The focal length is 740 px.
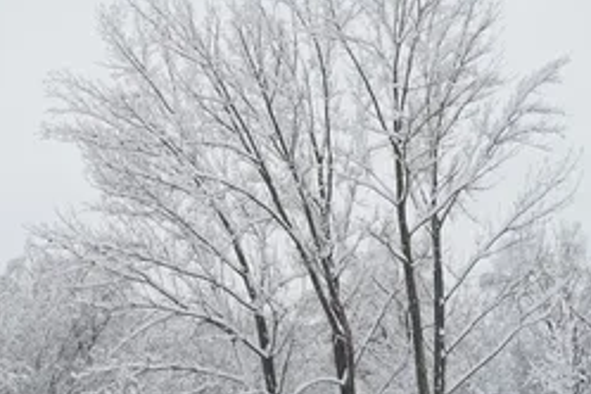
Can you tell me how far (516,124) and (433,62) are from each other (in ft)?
7.10

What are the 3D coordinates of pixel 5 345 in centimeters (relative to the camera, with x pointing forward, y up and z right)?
(3815, -779, -1526)

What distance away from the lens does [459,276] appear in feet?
51.6

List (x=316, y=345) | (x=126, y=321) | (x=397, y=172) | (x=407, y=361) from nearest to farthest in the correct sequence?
(x=397, y=172) → (x=407, y=361) → (x=316, y=345) → (x=126, y=321)

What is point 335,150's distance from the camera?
1722cm

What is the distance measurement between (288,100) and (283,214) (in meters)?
2.73

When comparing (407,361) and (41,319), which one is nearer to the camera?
(407,361)

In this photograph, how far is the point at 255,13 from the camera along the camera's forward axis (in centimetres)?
1755

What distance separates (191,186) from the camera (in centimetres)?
1699

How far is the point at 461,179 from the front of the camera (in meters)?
15.5

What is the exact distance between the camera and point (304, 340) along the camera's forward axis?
953 inches

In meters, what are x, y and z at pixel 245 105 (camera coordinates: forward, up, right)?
(17.39, 2.17, -1.19)

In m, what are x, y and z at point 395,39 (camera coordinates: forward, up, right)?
(16.09, 3.41, 2.12)

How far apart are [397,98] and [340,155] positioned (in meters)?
1.80

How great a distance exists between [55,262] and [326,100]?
7.76 meters

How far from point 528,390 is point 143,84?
3170cm

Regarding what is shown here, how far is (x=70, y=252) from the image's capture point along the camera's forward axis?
57.2ft

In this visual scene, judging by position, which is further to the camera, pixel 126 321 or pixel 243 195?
pixel 126 321

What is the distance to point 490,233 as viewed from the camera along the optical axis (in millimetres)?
16056

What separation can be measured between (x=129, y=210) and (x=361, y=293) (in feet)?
21.0

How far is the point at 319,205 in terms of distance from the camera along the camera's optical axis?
16730 mm

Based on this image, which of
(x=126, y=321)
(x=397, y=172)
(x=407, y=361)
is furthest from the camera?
(x=126, y=321)

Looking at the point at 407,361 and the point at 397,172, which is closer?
the point at 397,172
